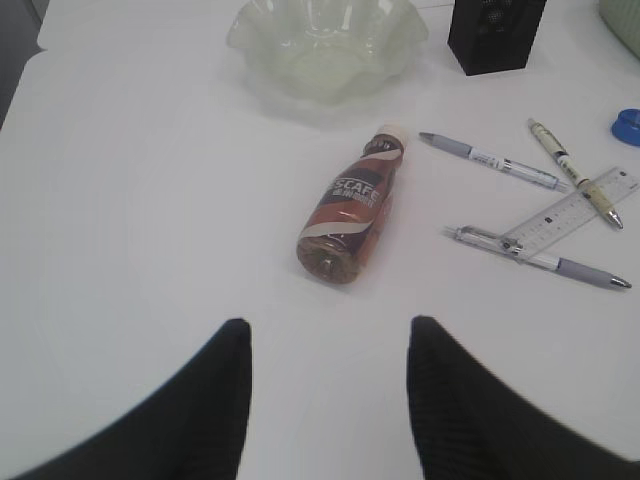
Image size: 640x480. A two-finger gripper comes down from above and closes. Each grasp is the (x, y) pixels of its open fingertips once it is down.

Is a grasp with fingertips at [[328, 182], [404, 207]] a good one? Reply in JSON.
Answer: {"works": true}

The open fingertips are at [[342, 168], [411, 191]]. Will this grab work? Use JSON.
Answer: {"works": true}

